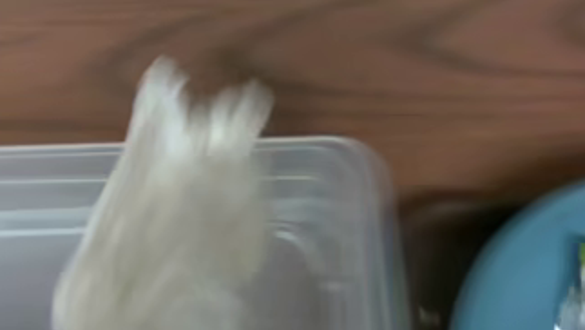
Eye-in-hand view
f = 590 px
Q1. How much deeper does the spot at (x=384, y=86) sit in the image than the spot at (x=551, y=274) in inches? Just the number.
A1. 2.1

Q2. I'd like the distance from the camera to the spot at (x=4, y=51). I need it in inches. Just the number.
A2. 14.6

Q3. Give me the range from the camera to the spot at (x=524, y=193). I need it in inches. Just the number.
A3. 13.5

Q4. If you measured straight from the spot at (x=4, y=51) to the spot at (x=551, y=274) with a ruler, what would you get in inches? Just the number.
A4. 13.8

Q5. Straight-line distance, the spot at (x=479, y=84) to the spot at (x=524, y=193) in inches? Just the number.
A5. 2.7

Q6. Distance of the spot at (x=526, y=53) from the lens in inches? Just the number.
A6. 14.8

